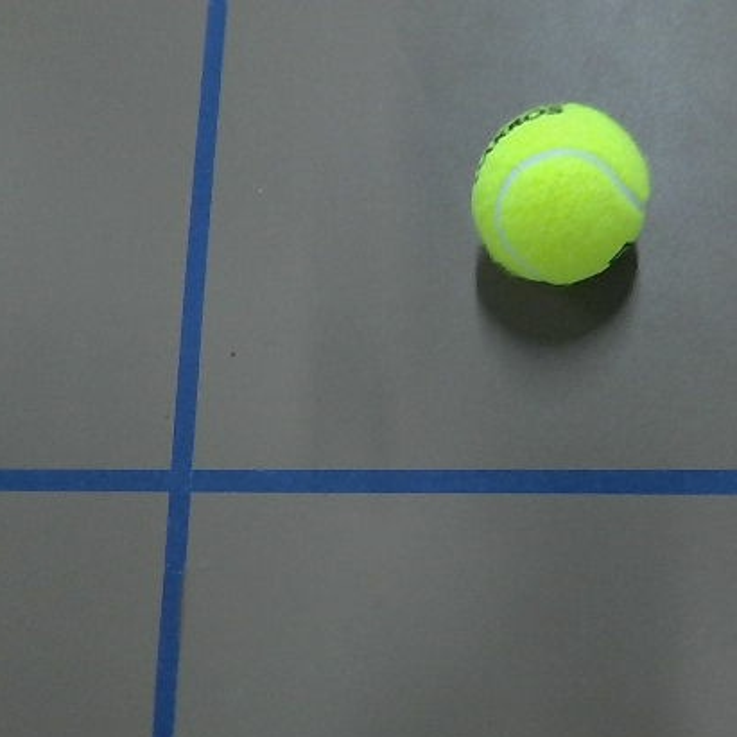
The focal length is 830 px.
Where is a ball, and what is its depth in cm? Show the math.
Pixel: (563, 174)
Opposite edges: (543, 280), (579, 104)
Size in pixels = √((579 - 543)² + (280 - 104)²) = 180 px
Real size ≈ 6.5 cm
Depth = focal length × real size / size in pixels = 830 × 6.5 / 180 = 30.0 cm
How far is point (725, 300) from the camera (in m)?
0.342
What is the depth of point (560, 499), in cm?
34.0
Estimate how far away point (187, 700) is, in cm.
35.2
